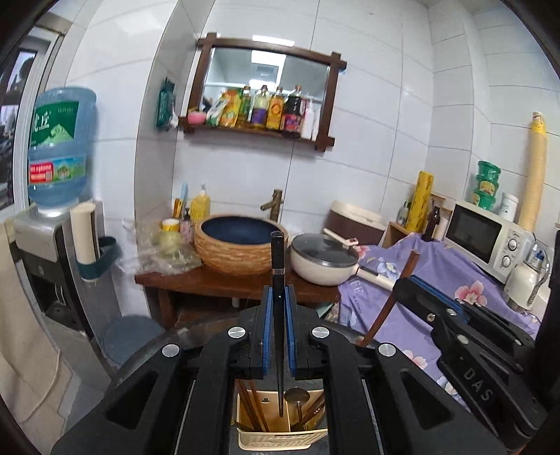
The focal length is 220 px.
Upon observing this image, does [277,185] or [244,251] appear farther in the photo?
[277,185]

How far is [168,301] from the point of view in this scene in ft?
2.421

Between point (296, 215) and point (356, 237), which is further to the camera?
point (296, 215)

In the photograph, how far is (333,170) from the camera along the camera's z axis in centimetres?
109.5

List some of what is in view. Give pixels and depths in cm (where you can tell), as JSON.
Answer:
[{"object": "woven basin", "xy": [242, 245]}, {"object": "lidded pot", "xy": [324, 261], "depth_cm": 76.7}]

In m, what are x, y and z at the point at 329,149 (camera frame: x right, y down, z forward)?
(0.262, -0.452, 1.051)

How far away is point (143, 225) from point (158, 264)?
0.159 m

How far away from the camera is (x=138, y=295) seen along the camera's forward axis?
2.496 feet

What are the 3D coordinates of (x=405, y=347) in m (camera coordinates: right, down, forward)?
(0.479, 0.428, 0.637)

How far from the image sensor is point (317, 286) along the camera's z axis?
0.827 meters

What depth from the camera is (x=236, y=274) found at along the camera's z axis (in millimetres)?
767

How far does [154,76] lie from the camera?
50.4 centimetres

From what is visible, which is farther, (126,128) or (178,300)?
(178,300)

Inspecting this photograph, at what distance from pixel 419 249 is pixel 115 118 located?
1451 millimetres

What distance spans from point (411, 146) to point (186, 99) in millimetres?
1327

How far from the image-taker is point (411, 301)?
114 mm

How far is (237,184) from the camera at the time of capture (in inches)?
41.58

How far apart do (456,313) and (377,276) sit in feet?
2.446
